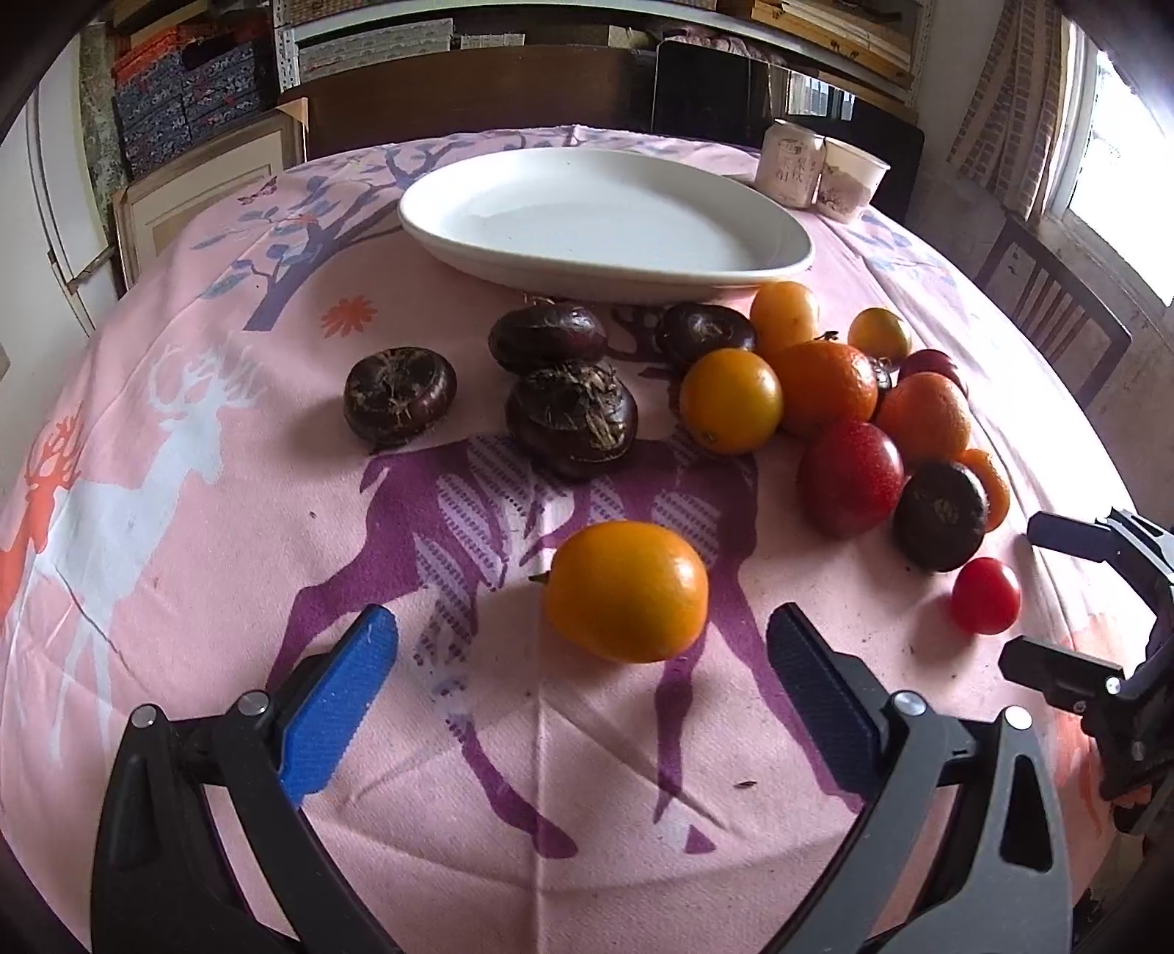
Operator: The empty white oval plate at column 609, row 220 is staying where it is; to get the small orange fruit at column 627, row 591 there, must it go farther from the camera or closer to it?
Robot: Farther
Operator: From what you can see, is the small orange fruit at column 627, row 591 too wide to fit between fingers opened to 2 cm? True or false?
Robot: True
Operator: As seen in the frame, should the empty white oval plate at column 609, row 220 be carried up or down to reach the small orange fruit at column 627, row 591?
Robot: Down
